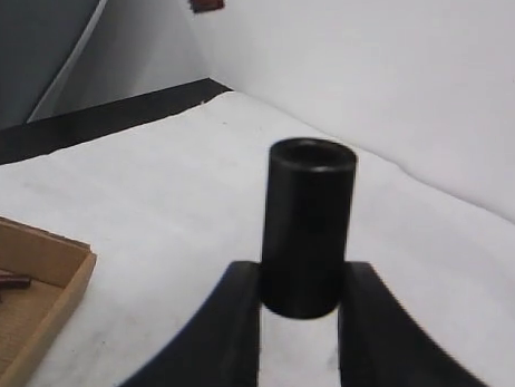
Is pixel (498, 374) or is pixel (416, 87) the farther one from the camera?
pixel (416, 87)

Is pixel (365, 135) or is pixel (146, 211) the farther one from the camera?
pixel (365, 135)

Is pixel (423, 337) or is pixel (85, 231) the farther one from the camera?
pixel (85, 231)

